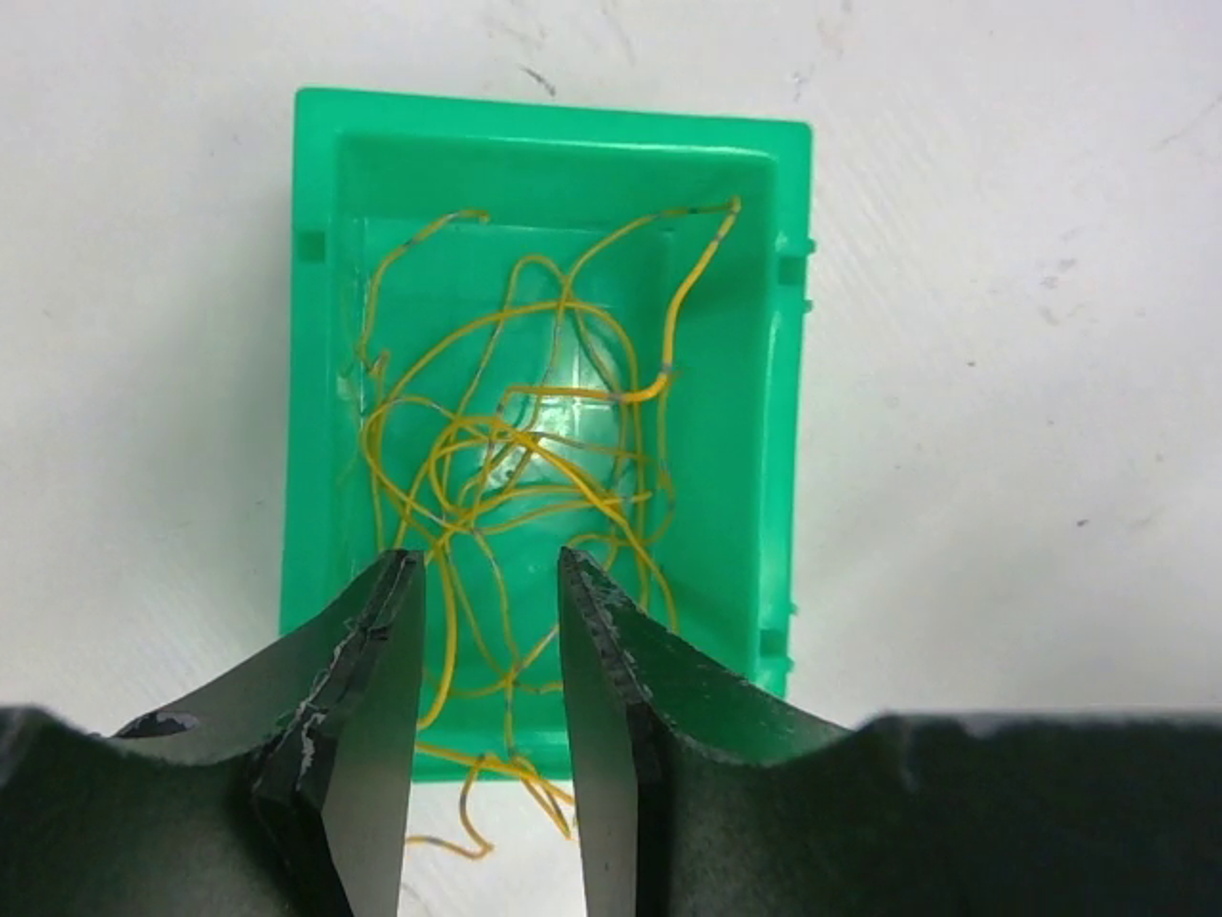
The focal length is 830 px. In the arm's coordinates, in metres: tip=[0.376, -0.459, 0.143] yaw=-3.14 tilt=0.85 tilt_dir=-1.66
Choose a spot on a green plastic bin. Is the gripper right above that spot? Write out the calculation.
Green plastic bin: at (401, 157)
Going straight down, the gripper lands at: (456, 512)
Offset right in the picture ≈ -0.017 m
Offset up in the picture ≈ 0.091 m
Picture right, in the arm's axes = (cos(yaw), sin(yaw)) = (cos(-3.14), sin(-3.14)) = (-1.000, -0.002)
Picture up, in the arm's axes = (-sin(yaw), cos(yaw)) = (0.002, -1.000)
Move = offset right · picture right + offset up · picture up = -0.017 · (-1.000, -0.002) + 0.091 · (0.002, -1.000) = (0.017, -0.091) m
New position = tip + move = (0.376, -0.459) + (0.017, -0.091) = (0.393, -0.550) m
Length of the move = √(0.017² + (-0.091)²) = 0.093 m
Lined up (within 0.02 m)? 0.093 ≥ 0.02, so no
